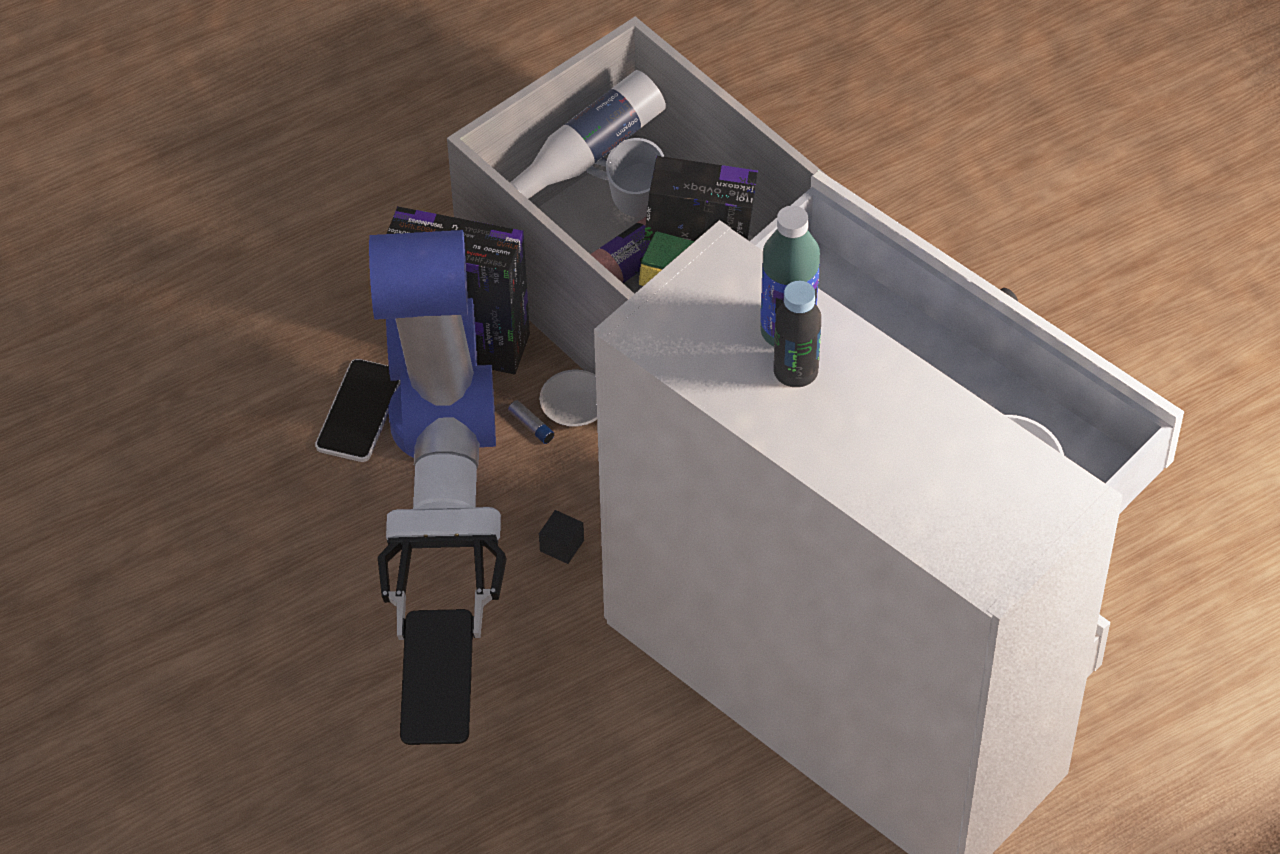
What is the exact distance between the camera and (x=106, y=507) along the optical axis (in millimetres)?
3761

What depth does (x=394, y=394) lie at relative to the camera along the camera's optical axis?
3814 millimetres

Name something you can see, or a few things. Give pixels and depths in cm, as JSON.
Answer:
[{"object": "battery", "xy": [531, 422], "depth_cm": 380.7}]

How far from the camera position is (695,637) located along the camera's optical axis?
3.512m

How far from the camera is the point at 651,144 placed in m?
3.894

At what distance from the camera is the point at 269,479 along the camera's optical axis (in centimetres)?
378.2

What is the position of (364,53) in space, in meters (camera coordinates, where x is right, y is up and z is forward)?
(-0.364, 0.493, 4.188)

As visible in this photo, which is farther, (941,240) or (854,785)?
(941,240)

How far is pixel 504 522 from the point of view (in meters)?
3.742

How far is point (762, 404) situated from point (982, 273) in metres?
0.863

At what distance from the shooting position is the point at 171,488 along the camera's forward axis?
12.389 feet

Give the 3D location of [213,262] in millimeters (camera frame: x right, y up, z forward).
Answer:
(-535, 206, 3980)

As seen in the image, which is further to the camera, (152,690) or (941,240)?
(941,240)

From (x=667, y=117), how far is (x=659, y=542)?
75.7cm

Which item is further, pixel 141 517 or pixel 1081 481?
pixel 141 517

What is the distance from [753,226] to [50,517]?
93.6cm

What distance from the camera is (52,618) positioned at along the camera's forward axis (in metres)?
3.669

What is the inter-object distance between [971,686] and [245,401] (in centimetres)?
111.8
